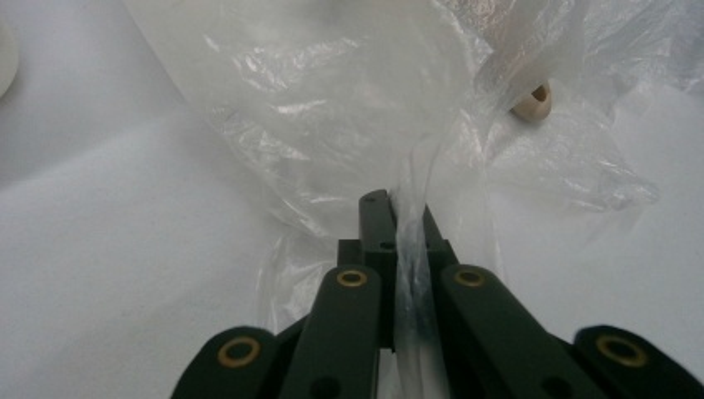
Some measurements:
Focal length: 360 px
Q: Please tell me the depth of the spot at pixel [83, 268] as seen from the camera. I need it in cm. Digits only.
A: 10.2
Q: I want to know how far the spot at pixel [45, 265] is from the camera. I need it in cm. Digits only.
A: 10.2
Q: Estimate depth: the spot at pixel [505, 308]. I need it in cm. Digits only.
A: 6.3
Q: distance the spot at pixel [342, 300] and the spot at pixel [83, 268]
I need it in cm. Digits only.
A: 8.4
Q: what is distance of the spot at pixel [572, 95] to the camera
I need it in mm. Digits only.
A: 172
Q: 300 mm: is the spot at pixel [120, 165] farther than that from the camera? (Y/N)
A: N
